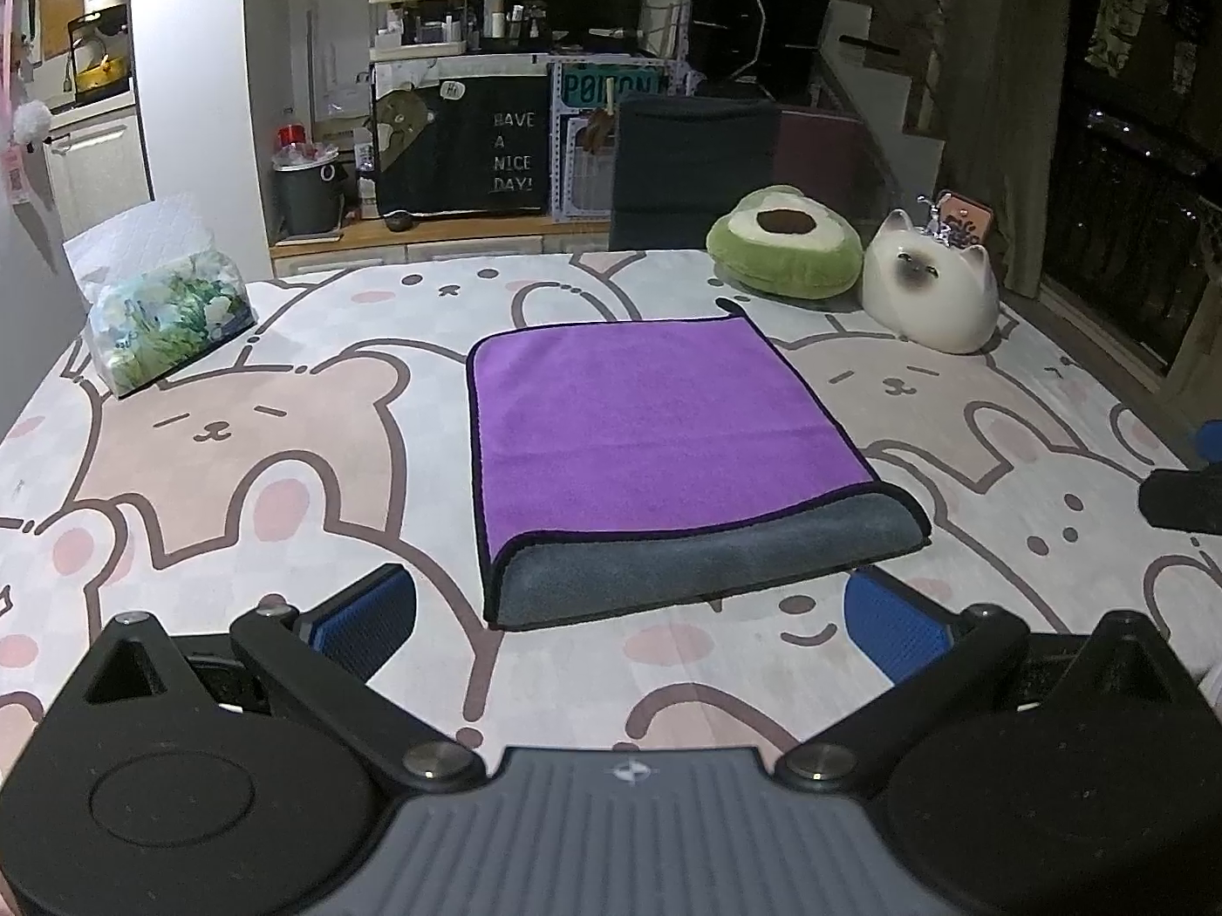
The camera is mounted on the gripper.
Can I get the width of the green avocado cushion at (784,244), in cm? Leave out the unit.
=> 16.0
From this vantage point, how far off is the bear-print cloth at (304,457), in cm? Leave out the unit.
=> 45.8
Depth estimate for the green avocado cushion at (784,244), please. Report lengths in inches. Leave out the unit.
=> 26.4
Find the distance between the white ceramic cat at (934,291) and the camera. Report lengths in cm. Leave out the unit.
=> 63.2
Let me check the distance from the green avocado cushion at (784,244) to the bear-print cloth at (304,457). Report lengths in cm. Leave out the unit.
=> 51.5
